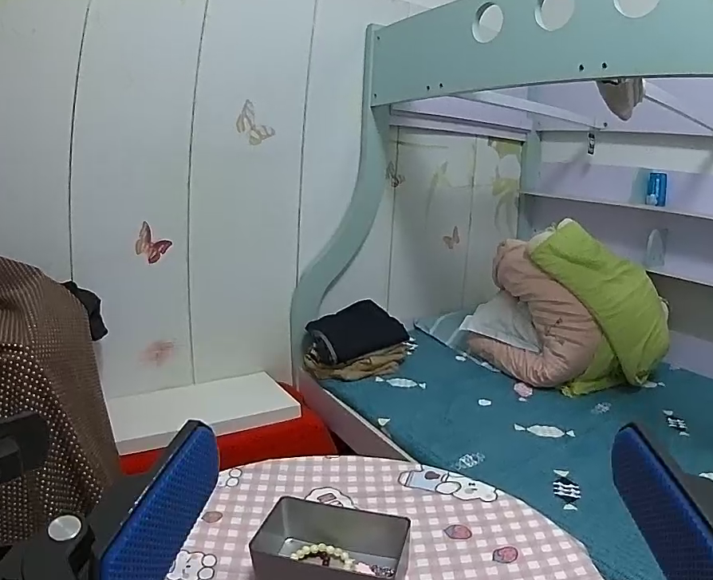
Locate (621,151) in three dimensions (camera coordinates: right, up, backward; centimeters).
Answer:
(108.7, 57.9, -177.6)

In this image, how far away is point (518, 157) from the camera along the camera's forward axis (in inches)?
84.66

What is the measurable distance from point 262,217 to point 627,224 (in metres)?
1.41

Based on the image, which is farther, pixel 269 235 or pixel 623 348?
pixel 269 235

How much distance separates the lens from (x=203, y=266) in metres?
1.57

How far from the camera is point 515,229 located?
2.23m

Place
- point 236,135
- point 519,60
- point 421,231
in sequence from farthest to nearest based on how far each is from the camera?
point 421,231 → point 236,135 → point 519,60

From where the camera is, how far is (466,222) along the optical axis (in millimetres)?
2076

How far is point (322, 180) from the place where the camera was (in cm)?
171.0

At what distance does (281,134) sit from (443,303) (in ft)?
3.27

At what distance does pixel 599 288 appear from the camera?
1.46 m

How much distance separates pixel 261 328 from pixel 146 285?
0.44m

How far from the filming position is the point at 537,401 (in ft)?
4.70

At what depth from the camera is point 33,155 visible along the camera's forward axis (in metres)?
1.21

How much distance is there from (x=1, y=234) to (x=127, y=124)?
51.5cm

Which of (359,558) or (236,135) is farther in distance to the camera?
(236,135)

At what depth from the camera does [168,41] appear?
1.33 m

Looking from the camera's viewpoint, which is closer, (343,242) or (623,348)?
(623,348)

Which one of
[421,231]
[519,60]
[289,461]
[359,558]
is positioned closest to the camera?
[359,558]

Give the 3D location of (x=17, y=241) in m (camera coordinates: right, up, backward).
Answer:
(-1.041, 0.143, -1.237)

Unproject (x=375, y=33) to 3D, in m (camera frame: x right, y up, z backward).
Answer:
(0.048, 0.936, -1.629)

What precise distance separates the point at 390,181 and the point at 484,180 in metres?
0.50

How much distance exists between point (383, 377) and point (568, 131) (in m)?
1.37
